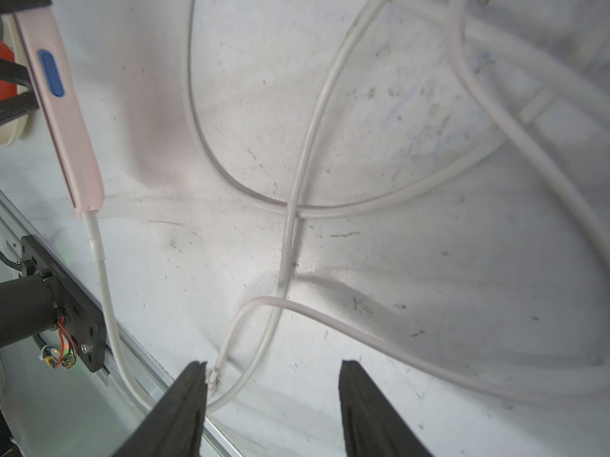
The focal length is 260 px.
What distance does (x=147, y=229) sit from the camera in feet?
0.61

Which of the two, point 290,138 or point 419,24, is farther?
point 290,138

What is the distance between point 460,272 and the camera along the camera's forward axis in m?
0.11

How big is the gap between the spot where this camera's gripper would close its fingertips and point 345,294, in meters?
0.05

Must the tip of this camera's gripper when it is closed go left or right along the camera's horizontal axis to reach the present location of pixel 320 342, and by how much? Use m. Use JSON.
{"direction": "right", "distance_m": 0.019}

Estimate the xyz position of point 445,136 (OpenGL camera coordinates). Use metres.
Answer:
(0.051, 0.031, -0.102)

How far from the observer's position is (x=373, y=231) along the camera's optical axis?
0.385 feet

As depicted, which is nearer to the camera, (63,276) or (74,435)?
(63,276)

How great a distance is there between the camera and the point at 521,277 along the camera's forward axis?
9.9cm

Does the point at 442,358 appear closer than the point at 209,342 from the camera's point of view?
Yes

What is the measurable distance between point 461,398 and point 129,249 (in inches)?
9.30

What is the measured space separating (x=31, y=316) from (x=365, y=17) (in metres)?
0.38

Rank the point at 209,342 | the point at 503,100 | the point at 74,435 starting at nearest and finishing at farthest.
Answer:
the point at 503,100 < the point at 209,342 < the point at 74,435

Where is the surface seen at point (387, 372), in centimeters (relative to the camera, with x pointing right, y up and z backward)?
(3.7, -6.2, -12.4)

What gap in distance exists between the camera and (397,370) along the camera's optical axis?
0.401 ft

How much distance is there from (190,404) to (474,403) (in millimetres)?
109

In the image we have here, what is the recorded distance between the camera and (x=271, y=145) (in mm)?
132

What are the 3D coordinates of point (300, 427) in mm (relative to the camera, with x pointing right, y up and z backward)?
(-3, -109, -151)

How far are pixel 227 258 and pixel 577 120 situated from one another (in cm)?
15.4

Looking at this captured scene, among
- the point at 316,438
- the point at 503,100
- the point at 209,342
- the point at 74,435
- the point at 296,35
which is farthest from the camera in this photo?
the point at 74,435

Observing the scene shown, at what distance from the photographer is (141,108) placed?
16.8 cm

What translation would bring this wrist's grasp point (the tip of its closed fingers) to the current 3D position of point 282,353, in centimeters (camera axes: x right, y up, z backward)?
(-0.2, -1.7, -5.4)

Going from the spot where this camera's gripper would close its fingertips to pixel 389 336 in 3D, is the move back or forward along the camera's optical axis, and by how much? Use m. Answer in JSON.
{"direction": "forward", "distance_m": 0.027}

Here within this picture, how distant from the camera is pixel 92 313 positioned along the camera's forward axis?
0.24m

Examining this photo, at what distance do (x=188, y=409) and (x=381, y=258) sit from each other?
9.0cm

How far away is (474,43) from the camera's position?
0.309 ft

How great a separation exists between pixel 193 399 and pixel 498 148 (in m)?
0.13
